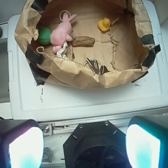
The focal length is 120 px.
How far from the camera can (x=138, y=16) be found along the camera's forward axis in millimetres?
196

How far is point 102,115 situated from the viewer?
283 millimetres

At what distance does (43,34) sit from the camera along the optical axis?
0.259m

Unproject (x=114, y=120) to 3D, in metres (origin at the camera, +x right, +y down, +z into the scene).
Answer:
(0.074, 0.089, 0.280)

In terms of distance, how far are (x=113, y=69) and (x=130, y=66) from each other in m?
0.042

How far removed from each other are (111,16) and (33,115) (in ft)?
1.035

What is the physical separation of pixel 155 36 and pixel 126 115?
224 millimetres

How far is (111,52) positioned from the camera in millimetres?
291

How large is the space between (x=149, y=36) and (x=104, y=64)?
11.9cm

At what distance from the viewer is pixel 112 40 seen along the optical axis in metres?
0.292

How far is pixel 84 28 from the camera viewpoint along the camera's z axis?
0.296 meters

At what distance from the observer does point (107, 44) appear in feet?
0.962

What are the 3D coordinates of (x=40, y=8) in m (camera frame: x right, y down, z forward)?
(-0.081, -0.142, 0.208)

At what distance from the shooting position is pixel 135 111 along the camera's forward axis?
285 mm

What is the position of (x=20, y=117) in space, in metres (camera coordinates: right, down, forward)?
(-0.159, 0.084, 0.277)

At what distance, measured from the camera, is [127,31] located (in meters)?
0.290

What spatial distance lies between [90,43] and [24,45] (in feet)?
0.507
